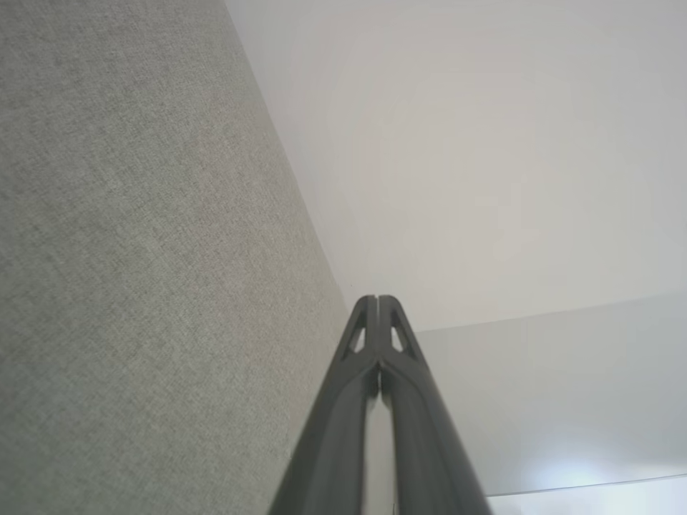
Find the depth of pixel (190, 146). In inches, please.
Roughly 9.3 in.
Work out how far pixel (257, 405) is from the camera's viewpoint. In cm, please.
24.7 cm, roughly.
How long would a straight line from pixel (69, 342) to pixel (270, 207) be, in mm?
roughly 196 mm
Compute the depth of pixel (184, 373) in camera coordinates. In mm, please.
I'd estimate 198 mm.
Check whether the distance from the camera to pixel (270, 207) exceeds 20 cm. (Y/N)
Y
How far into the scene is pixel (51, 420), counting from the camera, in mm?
I'd estimate 140 mm.
